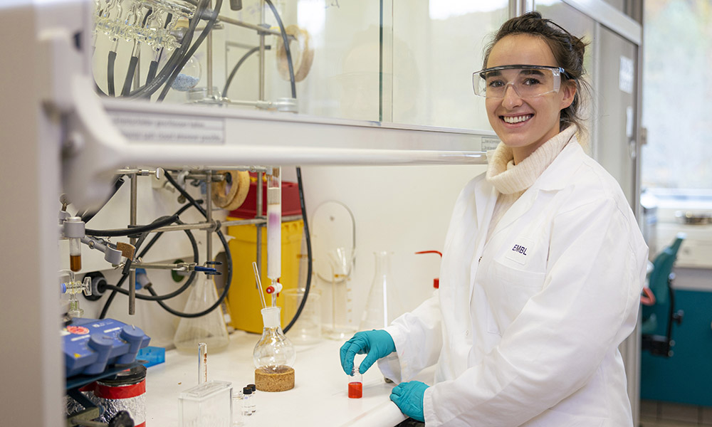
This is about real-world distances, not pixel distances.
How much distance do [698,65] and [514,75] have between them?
314 centimetres

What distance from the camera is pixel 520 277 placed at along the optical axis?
4.06ft

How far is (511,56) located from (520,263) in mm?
458

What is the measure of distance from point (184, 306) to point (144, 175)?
0.49 metres

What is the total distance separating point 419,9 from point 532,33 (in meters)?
0.26

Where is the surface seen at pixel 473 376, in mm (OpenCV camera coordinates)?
(234, 324, 1228)

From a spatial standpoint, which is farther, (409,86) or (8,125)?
(409,86)

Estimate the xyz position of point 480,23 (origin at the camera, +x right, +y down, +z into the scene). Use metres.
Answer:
(0.33, -0.50, 1.61)

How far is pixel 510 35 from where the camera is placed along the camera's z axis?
1.38m

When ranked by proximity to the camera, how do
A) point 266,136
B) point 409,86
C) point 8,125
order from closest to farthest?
point 8,125 → point 266,136 → point 409,86

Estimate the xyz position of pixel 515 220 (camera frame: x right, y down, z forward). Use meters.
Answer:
(0.34, 0.02, 1.32)

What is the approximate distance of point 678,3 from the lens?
3891mm

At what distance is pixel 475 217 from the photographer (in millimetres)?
1493

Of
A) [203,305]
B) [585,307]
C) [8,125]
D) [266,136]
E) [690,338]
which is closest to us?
[8,125]

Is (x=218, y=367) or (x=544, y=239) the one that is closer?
(x=544, y=239)

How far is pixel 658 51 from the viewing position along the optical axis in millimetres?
3959

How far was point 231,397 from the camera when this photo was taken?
1.15 meters

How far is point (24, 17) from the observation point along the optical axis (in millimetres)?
632

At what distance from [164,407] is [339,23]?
2.85 ft

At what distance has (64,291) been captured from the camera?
1.16 m

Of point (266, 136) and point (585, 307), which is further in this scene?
point (585, 307)

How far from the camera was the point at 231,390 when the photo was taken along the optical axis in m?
1.15

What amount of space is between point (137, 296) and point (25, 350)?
34.5 inches
